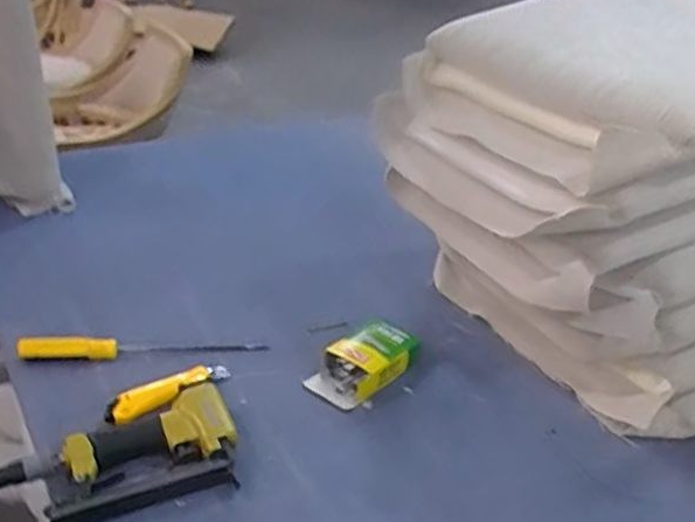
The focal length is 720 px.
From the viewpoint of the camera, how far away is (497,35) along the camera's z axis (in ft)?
3.28

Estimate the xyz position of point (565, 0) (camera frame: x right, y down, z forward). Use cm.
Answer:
(31.7, -37.8, 106.2)

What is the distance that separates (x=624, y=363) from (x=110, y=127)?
7.228ft

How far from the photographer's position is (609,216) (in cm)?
73.9

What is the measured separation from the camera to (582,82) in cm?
81.9

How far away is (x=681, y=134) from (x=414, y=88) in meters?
0.40

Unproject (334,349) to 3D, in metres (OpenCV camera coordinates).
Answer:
(-0.017, 0.114, 0.922)

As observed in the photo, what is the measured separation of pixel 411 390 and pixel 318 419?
0.14m

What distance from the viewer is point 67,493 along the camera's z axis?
2.323 feet

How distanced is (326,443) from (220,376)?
16.3 centimetres

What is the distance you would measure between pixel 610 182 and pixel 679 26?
0.842 ft

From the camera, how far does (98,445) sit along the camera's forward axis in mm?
706

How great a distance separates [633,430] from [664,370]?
8.0 centimetres

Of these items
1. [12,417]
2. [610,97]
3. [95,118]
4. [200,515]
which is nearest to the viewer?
[200,515]

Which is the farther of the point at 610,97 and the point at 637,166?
the point at 610,97

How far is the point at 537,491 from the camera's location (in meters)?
0.79

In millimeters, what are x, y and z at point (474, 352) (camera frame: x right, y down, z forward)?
(180, 129, 1019)

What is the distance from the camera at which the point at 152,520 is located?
0.68 meters

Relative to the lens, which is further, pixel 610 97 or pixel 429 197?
pixel 429 197

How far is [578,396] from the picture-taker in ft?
3.06

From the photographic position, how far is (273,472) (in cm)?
74.6

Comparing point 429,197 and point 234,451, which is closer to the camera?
point 234,451

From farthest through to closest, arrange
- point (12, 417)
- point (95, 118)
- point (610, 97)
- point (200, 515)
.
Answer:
point (95, 118), point (12, 417), point (610, 97), point (200, 515)
